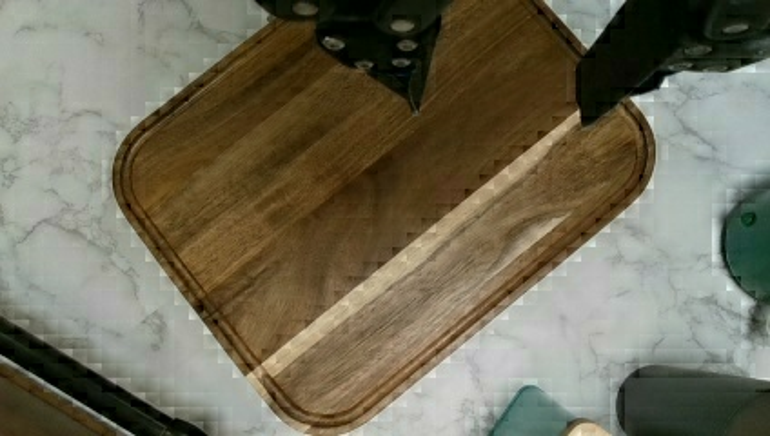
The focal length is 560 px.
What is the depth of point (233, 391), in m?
0.466
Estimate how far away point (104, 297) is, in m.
0.477
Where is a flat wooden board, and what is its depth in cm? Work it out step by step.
Pixel: (382, 226)
Opposite edges: (198, 316), (563, 24)
Apparent size = sqrt((563 - 198)**2 + (316 - 24)**2) = 467 px
Actual size ~ 39.8 cm
Depth = focal length * actual size / apparent size = 560 * 39.8 / 467 = 47.7 cm
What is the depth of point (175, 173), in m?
0.475
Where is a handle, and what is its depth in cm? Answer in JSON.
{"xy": [82, 386], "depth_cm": 38.9}
